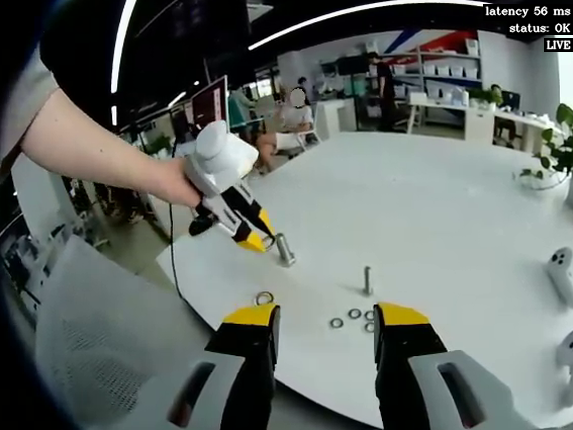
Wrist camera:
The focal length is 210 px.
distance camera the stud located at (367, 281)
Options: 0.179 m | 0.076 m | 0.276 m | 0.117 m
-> 0.276 m
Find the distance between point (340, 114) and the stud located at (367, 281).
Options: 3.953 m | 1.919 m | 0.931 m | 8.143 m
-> 3.953 m
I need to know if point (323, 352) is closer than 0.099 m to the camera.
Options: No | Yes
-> No
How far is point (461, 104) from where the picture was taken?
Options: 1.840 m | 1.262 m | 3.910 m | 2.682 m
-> 1.840 m
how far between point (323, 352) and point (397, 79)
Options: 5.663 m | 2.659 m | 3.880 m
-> 5.663 m
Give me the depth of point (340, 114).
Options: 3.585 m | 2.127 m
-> 3.585 m
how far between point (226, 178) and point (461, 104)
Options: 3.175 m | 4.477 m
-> 3.175 m
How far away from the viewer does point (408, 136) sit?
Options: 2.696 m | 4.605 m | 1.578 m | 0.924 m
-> 0.924 m
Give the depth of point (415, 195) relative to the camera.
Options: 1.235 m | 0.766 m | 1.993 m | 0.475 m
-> 0.475 m
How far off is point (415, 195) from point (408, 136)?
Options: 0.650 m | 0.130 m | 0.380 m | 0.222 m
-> 0.650 m
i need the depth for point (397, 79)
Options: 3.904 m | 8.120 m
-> 3.904 m
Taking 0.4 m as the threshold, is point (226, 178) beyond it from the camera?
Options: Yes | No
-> No
